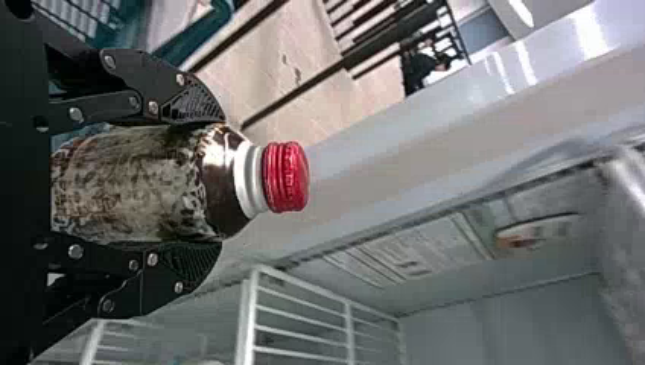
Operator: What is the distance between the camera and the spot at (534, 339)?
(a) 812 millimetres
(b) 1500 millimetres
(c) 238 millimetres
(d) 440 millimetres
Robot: d
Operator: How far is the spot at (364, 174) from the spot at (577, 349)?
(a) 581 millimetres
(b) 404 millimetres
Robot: b
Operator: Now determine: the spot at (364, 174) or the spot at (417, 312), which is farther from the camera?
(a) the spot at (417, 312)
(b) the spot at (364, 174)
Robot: a
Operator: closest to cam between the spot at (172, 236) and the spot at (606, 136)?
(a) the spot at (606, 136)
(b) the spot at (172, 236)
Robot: b
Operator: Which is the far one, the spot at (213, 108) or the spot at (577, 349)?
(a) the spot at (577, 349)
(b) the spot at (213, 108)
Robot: a
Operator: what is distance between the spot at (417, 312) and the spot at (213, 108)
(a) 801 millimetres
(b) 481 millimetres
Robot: b
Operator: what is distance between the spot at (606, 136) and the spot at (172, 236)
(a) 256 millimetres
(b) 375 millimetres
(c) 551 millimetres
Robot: a
